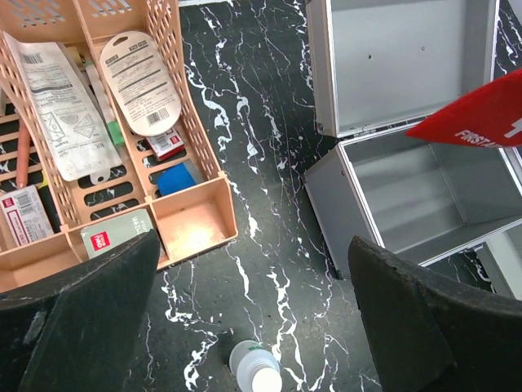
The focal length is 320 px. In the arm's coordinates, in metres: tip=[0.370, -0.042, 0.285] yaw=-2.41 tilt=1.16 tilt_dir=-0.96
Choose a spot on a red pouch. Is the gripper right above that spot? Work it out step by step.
Red pouch: pixel (484, 118)
Where the gripper would land: (197, 268)
Error right in the picture ≈ 0.243 m
Error up in the picture ≈ 0.133 m
Picture right, in the arm's axes = (cos(yaw), sin(yaw)) = (cos(-2.41), sin(-2.41)) = (-0.744, -0.668)
Picture up, in the arm's axes = (-sin(yaw), cos(yaw)) = (0.668, -0.744)
Move = error right × picture right + error up × picture up = 0.243 × (-0.744, -0.668) + 0.133 × (0.668, -0.744) = (-0.092, -0.261) m
Goal = tip + move = (0.370, -0.042) + (-0.092, -0.261) = (0.278, -0.303) m
Length of the move = √((-0.092)² + (-0.261)²) = 0.277 m
Lined up (within 0.02 m)? 0.277 ≥ 0.02, so no
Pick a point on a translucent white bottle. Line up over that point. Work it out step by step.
Translucent white bottle: pixel (254, 367)
Where the gripper would land: (197, 268)
Error right in the picture ≈ 0.053 m
Error up in the picture ≈ -0.097 m
Picture right, in the arm's axes = (cos(yaw), sin(yaw)) = (cos(-2.41), sin(-2.41)) = (-0.744, -0.668)
Picture up, in the arm's axes = (-sin(yaw), cos(yaw)) = (0.668, -0.744)
Move = error right × picture right + error up × picture up = 0.053 × (-0.744, -0.668) + (-0.097) × (0.668, -0.744) = (-0.104, 0.037) m
Goal = tip + move = (0.370, -0.042) + (-0.104, 0.037) = (0.266, -0.005) m
Length of the move = √((-0.104)² + 0.037²) = 0.110 m
Lined up to begin with (within 0.02 m)? 0.110 ≥ 0.02, so no
